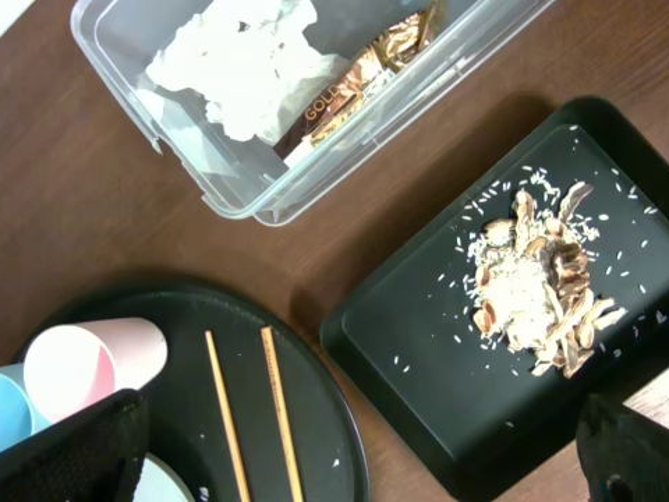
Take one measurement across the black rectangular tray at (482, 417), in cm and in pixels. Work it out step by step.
Actual size: about 19.3 cm
Edges: (453, 203), (622, 399)
Size in pixels = sqrt((622 - 453)^2 + (399 - 203)^2) = 259 px
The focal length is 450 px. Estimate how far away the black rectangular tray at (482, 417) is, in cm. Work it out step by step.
Depth = focal length * actual size / size in pixels = 450 * 19.3 / 259 = 33.5 cm
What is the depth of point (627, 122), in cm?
31.0
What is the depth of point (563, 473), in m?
0.364
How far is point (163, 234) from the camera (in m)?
0.408
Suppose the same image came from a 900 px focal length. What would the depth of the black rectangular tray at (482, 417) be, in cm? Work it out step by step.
Depth = focal length * actual size / size in pixels = 900 * 19.3 / 259 = 67.1 cm
